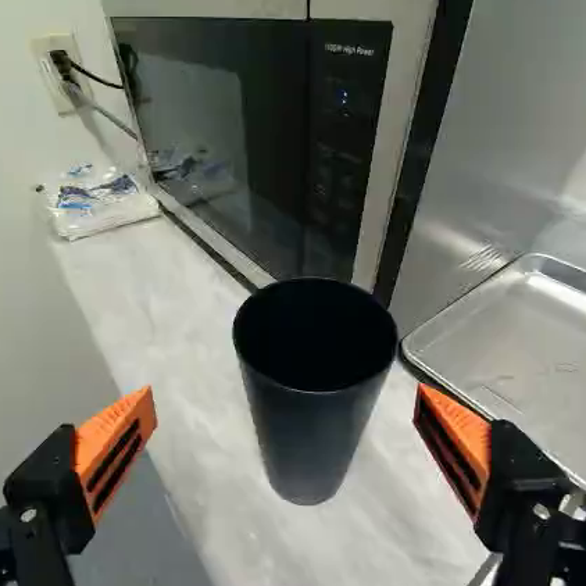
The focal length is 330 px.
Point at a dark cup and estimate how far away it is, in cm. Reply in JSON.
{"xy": [314, 339], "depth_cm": 23.6}
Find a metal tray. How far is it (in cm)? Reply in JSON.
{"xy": [551, 347], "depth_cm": 39.6}
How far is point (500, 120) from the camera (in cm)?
22.9
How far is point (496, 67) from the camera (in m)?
0.193
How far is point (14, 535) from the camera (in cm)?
9.8
